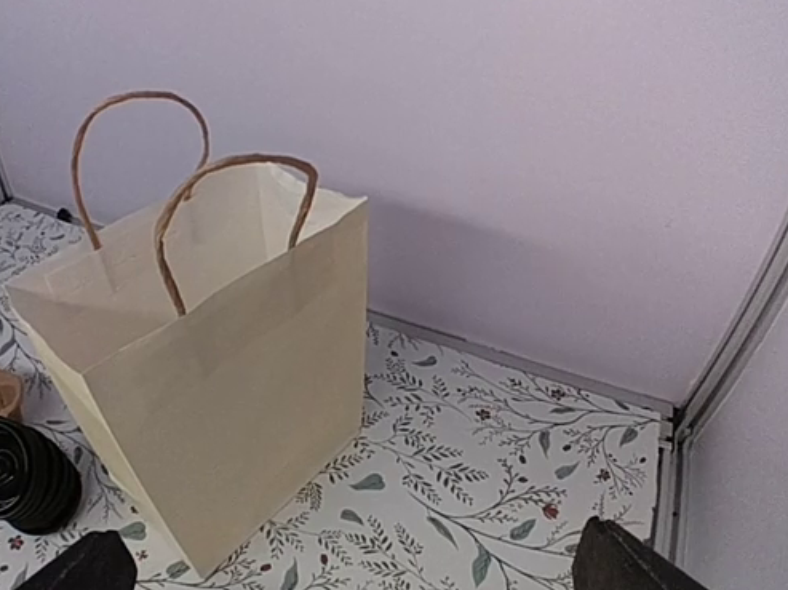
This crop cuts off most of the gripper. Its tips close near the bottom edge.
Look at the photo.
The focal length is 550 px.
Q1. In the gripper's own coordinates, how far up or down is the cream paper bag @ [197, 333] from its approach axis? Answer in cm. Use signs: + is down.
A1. +5.4

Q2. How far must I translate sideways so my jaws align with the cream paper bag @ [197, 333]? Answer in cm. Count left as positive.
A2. +7.7

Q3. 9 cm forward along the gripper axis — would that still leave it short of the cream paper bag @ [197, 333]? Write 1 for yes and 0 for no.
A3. 1

